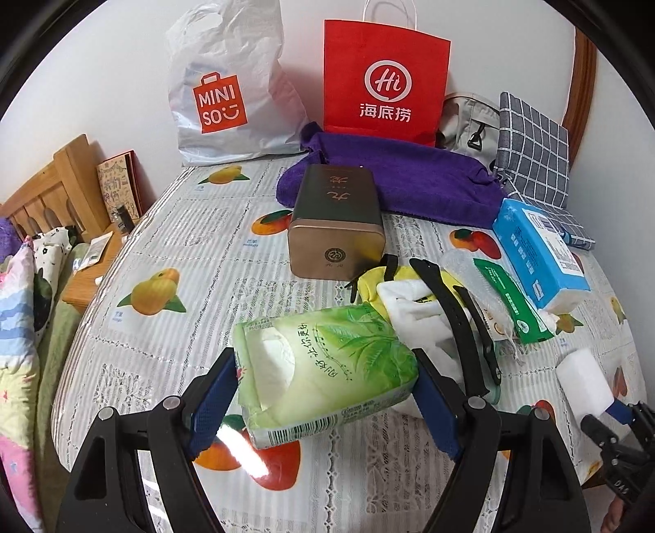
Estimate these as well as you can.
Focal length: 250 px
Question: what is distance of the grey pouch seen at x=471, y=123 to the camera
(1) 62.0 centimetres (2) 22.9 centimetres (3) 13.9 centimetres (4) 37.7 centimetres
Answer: 4

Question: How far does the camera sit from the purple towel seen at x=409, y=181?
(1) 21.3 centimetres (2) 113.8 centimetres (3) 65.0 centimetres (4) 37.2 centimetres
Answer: 4

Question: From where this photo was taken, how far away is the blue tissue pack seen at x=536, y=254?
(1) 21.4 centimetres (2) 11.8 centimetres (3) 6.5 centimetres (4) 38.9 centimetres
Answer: 1

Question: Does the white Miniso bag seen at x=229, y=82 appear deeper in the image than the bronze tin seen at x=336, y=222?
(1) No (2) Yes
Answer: 2

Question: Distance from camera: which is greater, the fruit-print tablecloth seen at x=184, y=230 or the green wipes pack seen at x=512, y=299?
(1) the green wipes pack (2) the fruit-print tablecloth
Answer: 2

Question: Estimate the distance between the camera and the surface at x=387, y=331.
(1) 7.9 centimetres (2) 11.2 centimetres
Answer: 2

